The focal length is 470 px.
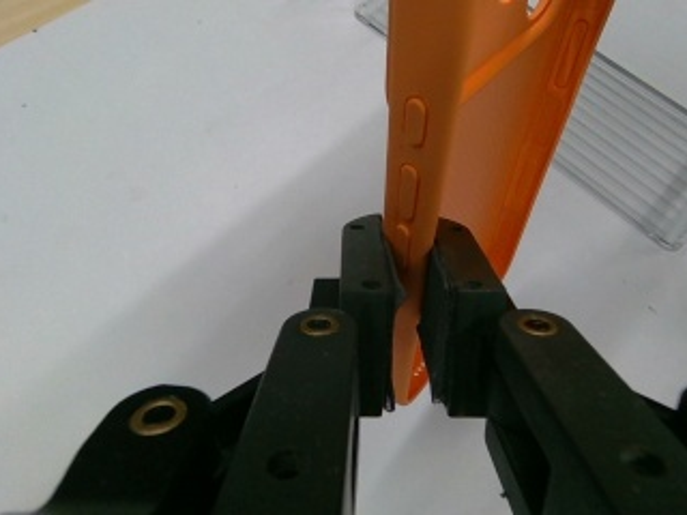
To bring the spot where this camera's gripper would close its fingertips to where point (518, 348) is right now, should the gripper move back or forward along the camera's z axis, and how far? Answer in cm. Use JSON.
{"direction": "back", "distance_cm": 4.7}

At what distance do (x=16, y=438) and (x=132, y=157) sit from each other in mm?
145

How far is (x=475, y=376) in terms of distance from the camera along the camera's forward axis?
0.08 meters

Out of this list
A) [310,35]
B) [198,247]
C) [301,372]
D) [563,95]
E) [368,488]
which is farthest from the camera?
[310,35]

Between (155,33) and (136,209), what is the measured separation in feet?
0.42

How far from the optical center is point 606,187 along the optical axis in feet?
0.85

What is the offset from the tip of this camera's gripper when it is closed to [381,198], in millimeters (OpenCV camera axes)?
(3, -39, 142)

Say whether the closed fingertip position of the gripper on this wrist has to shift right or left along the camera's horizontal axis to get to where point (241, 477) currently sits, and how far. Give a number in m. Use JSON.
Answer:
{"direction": "left", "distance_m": 0.028}

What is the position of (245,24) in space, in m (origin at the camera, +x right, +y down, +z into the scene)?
(-0.063, -0.152, 0.306)

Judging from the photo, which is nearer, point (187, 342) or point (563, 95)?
point (563, 95)

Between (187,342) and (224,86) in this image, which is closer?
(187,342)

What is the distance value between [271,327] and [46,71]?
0.694 feet

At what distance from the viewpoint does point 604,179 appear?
261mm

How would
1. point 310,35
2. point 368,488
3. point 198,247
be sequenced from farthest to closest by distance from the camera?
point 310,35 > point 198,247 > point 368,488

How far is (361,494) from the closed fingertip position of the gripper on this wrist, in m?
0.12

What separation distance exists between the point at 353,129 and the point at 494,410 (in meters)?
0.22

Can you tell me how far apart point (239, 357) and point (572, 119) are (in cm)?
23.9

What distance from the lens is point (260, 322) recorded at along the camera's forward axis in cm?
22.3

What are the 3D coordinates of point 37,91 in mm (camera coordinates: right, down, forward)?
(-177, -97, 278)

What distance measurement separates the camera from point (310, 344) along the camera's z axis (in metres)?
0.07

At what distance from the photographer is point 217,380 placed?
212 millimetres

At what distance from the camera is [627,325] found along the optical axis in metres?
0.23

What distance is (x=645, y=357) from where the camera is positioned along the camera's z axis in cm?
22.0

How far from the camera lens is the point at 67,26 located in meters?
0.30

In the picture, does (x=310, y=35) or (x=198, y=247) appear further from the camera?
(x=310, y=35)

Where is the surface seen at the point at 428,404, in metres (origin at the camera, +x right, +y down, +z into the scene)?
(0.039, 0.067, 0.209)

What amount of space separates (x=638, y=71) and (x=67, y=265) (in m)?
0.36
